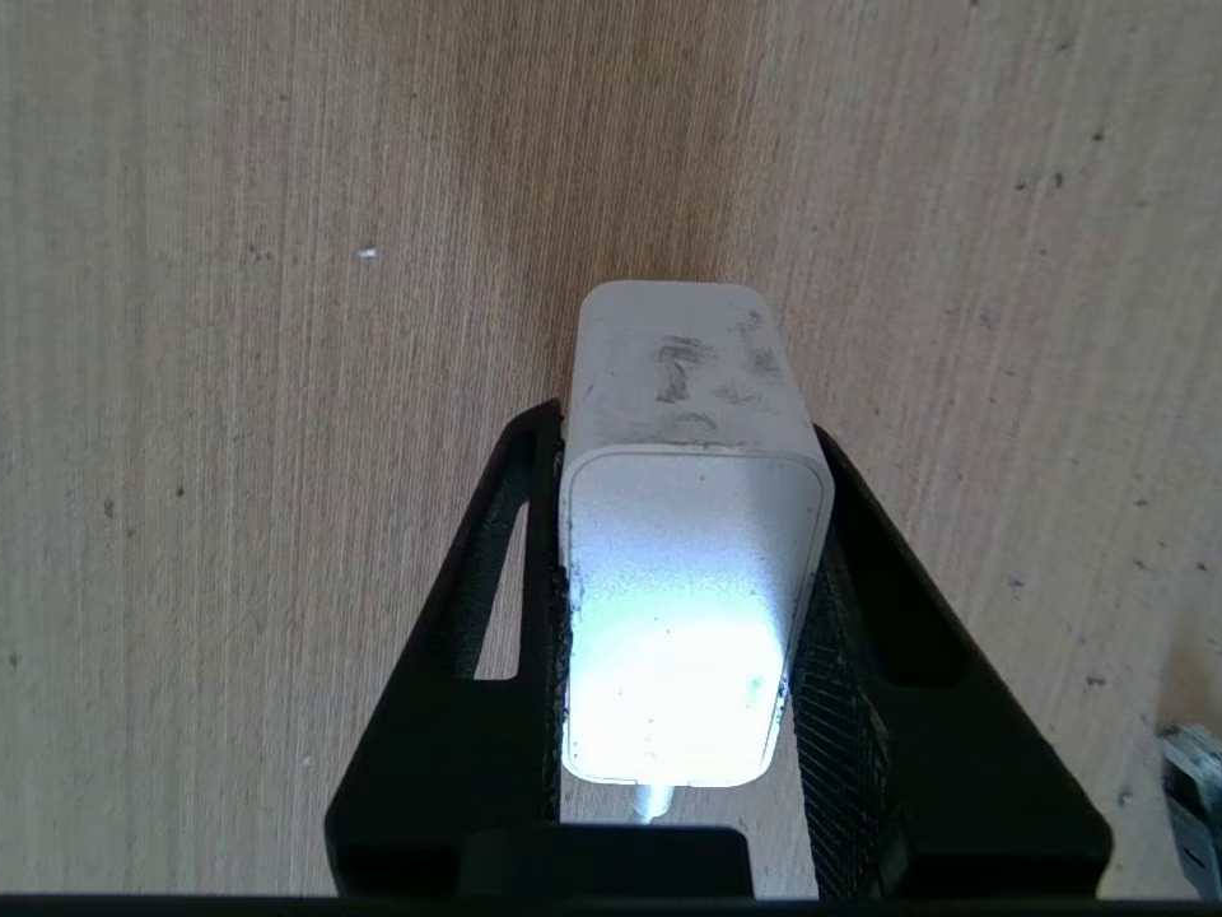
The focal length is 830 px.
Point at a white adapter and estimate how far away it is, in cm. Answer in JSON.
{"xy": [698, 488], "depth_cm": 9.4}
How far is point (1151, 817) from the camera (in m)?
0.171
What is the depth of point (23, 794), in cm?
15.4
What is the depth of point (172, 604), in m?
0.148
